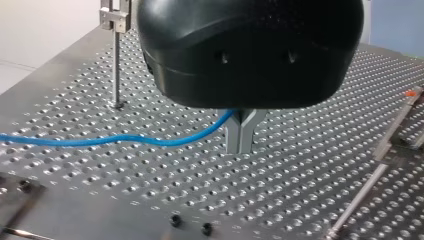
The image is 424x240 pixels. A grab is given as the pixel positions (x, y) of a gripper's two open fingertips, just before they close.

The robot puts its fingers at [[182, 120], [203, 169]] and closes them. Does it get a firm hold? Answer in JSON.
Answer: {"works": false, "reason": "slips"}

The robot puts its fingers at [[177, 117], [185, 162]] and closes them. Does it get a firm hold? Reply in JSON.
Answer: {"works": false, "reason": "slips"}

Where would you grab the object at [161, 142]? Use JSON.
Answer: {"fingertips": [[148, 131], [213, 144]]}

